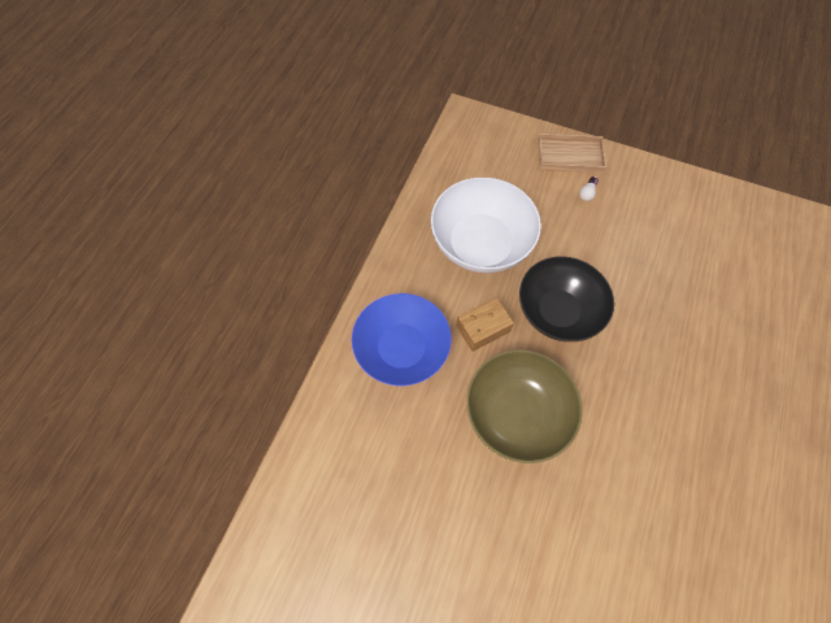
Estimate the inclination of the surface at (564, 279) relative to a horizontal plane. 34°
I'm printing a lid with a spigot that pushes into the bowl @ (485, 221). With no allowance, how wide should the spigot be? 14.8 cm
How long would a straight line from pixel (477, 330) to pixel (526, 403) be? 11.2 cm
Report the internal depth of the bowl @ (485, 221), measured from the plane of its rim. 4.7 cm
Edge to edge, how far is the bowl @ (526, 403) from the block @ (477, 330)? 3.1 cm
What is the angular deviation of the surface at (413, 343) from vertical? 90°
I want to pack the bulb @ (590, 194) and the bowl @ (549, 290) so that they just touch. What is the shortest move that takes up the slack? 12.8 cm
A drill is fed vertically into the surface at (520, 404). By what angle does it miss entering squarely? 0°
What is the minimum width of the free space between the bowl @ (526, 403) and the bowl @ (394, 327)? 4.0 cm
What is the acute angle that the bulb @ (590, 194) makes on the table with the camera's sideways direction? 62°
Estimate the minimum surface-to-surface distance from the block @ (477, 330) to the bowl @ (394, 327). 1.7 cm
